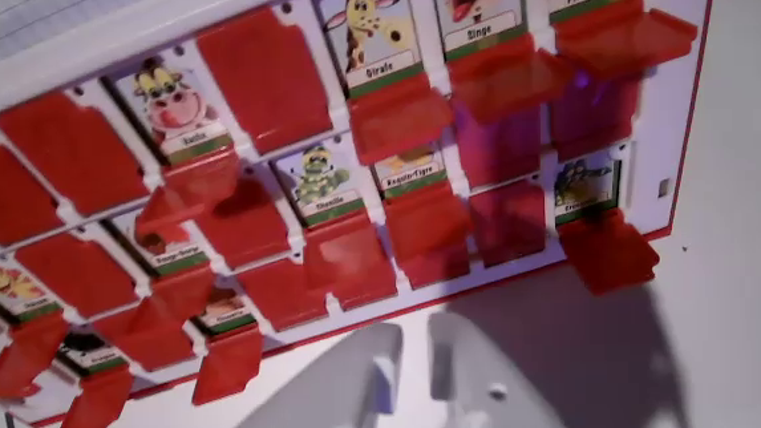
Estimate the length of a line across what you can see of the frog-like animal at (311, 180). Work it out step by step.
True size ≈ 1.8 cm
Edge pixels: (296, 196), (329, 162)
Size in pixels = √((329 − 296)² + (196 − 162)²) = 47 px
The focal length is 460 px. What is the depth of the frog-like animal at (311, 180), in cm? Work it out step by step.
Distance from the camera = focal length × true size / size in pixels = 460 × 1.8 / 47 = 17.6 cm
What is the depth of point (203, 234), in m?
0.161
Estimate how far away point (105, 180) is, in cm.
14.3
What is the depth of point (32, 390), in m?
0.206
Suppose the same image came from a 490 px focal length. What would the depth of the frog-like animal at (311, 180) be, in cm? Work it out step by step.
Distance from the camera = focal length × true size / size in pixels = 490 × 1.8 / 47 = 18.8 cm
